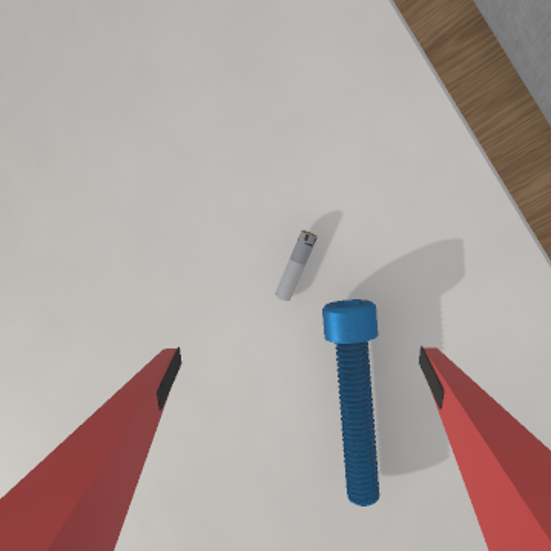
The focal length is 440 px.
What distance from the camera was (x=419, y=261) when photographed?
0.246 m

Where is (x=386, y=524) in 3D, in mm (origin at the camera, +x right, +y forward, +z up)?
(71, 274, -159)

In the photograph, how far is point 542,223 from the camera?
74.1 cm

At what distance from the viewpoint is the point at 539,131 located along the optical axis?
2.379ft

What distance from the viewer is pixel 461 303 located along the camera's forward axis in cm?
24.1

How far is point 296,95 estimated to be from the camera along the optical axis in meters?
0.260

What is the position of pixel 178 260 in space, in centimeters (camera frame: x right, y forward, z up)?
(-6.6, 30.5, 1.0)

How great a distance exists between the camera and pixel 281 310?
282 mm

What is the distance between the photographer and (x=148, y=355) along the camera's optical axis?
1.067 feet

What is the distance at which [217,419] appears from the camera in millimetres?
311
